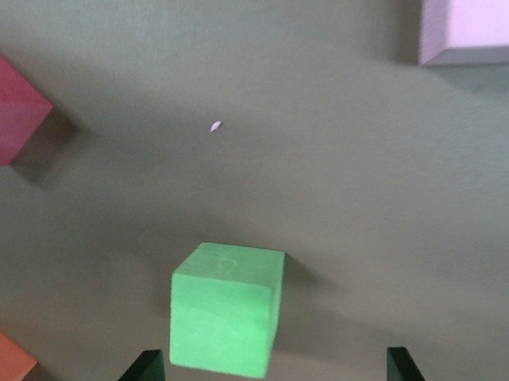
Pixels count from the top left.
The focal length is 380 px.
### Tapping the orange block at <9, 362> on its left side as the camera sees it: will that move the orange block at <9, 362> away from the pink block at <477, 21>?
No

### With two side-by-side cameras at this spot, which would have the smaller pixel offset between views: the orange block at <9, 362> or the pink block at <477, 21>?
The orange block

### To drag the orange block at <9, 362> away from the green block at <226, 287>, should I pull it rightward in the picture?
No

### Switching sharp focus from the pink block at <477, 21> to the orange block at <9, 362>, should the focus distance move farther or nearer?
Farther

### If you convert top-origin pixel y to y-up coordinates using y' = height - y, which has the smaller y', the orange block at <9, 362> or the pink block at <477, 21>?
The orange block

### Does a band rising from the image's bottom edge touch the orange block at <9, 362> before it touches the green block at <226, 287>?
Yes

